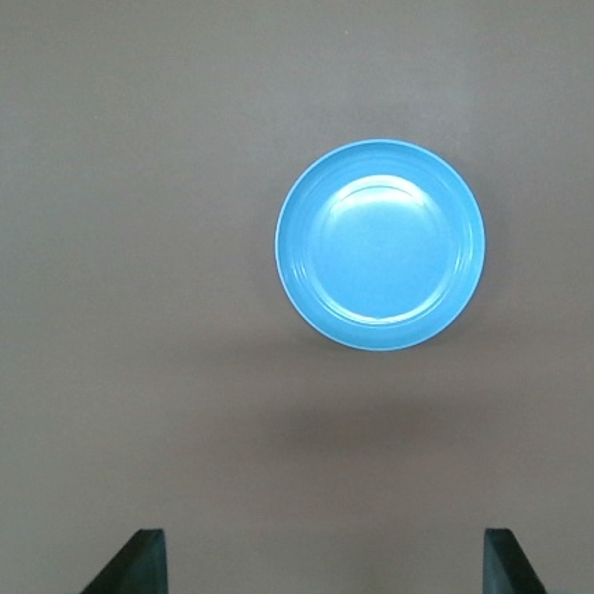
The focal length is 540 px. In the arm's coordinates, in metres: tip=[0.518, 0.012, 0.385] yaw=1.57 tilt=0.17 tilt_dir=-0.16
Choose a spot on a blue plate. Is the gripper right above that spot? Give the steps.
Blue plate: pixel (379, 245)
Where the gripper would land: (359, 303)
Error right in the picture ≈ 0.020 m
Error up in the picture ≈ 0.056 m
Picture right, in the arm's axes = (cos(yaw), sin(yaw)) = (cos(1.57), sin(1.57)) = (0.001, 1.000)
Picture up, in the arm's axes = (-sin(yaw), cos(yaw)) = (-1.000, 0.001)
Move = error right × picture right + error up × picture up = 0.020 × (0.001, 1.000) + 0.056 × (-1.000, 0.001) = (-0.056, 0.020) m
New position = tip + move = (0.518, 0.012) + (-0.056, 0.020) = (0.462, 0.032) m
Distance to move = √((-0.056)² + 0.020²) = 0.059 m
Lined up (within 0.02 m)? 0.059 ≥ 0.02, so no
